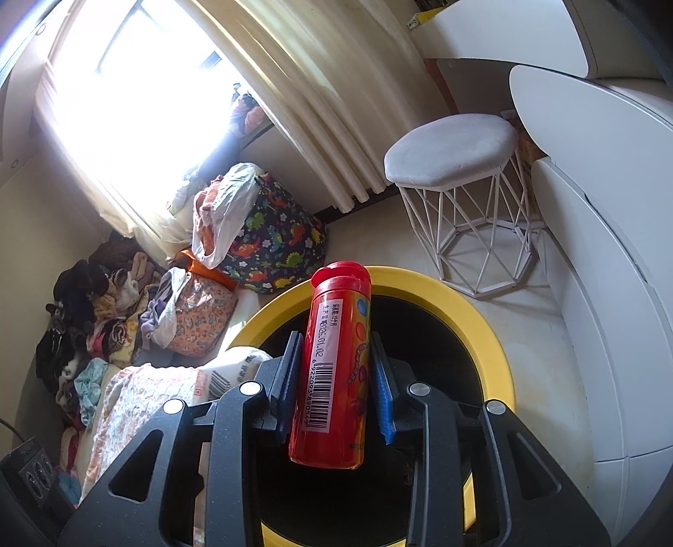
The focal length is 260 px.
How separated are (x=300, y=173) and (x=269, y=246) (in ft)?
1.364

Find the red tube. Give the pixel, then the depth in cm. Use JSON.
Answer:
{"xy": [335, 366], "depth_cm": 9.4}

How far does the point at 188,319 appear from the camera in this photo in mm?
1244

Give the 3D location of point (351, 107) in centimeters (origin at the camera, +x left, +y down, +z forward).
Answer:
(-6.8, -68.5, 88.2)

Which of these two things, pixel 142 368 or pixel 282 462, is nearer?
pixel 282 462

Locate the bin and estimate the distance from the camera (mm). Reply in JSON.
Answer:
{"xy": [488, 332], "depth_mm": 144}

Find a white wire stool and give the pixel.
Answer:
(459, 168)

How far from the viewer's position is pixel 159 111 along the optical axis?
45.18 inches

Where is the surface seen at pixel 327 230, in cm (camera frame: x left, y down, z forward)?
(4.4, -25.0, 139.9)

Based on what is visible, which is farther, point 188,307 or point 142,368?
point 188,307

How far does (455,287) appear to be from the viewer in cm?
74.9

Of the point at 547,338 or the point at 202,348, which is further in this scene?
the point at 202,348

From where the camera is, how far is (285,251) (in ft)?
3.660

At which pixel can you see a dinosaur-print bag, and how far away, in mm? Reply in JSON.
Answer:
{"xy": [274, 244], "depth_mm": 1076}

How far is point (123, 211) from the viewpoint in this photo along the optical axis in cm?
126.5

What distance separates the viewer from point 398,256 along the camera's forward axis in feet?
3.310

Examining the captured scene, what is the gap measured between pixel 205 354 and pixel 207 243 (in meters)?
0.706

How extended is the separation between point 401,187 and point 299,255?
685mm

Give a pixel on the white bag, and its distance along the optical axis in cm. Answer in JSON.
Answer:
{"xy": [229, 374], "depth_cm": 15.2}

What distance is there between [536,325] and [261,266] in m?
1.068

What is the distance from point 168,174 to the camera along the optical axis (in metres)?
1.457

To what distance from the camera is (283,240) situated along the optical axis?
3.598 ft
